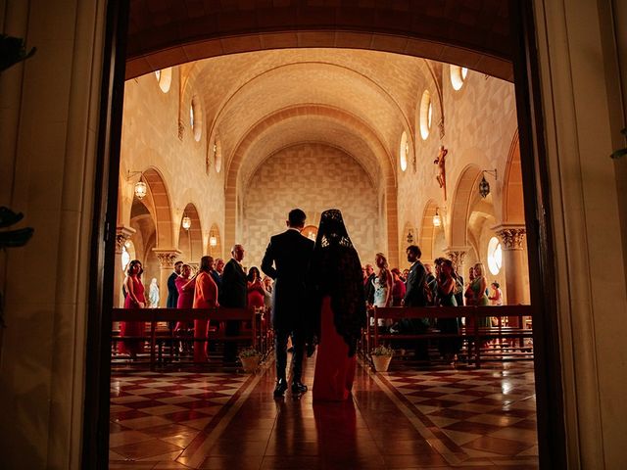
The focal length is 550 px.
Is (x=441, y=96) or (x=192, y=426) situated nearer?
(x=192, y=426)

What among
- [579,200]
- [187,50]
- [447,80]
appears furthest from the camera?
[447,80]

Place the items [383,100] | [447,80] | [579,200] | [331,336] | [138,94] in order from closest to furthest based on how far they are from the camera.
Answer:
1. [579,200]
2. [331,336]
3. [138,94]
4. [447,80]
5. [383,100]

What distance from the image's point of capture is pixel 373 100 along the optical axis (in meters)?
19.6

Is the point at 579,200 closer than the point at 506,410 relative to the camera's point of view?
Yes

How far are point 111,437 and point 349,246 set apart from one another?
2.63 m

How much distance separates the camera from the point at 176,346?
344 inches

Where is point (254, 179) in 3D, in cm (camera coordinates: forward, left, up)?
(2612, 281, 262)

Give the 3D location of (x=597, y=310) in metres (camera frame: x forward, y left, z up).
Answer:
(2.41, -1.24, -0.33)

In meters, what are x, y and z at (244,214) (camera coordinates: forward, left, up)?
(25.86, 3.24, 0.94)

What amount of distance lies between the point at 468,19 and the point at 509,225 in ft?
19.3

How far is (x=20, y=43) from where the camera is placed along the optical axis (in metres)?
1.78

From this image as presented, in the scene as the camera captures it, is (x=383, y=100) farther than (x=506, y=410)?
Yes

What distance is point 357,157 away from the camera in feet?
85.3

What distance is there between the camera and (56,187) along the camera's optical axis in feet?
8.07

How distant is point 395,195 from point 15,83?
20038mm

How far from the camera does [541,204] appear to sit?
8.59 ft

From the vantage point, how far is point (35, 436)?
2320mm

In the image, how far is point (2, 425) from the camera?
232 cm

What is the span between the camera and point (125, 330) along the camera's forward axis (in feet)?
28.7

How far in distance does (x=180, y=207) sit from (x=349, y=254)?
10753mm

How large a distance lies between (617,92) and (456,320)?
6343 mm

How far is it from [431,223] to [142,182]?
9470 millimetres
